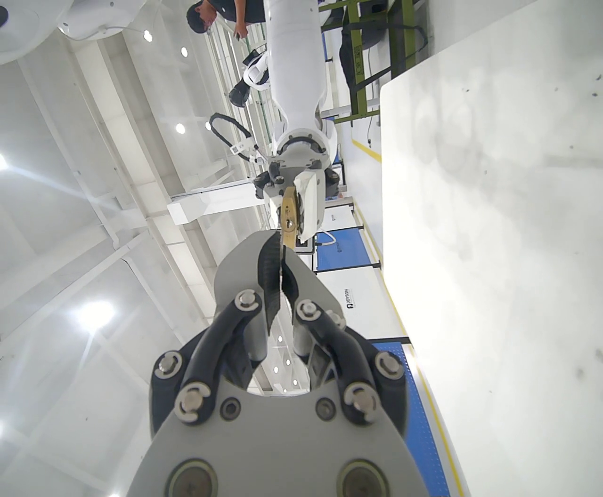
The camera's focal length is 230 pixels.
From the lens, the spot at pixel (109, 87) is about 269 centimeters away.
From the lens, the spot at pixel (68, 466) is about 191 centimeters away.
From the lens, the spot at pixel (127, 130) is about 290 centimeters away.
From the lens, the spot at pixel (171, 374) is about 7 centimeters away.
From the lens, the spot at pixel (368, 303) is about 295 centimeters away.
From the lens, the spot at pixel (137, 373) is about 280 centimeters away.
